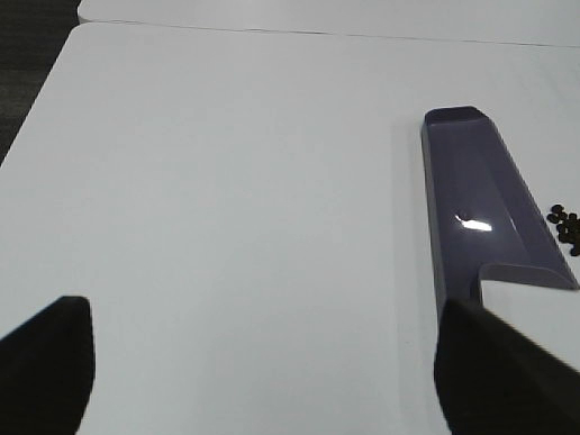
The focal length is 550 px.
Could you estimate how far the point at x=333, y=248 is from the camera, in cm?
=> 44.6 centimeters
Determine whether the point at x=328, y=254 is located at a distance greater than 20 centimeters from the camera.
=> yep
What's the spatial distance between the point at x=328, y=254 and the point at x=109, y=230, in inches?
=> 6.9 inches
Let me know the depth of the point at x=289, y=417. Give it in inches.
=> 14.1 inches
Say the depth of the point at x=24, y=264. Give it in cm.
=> 41.6 centimeters
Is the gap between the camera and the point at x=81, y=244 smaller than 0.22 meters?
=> nope
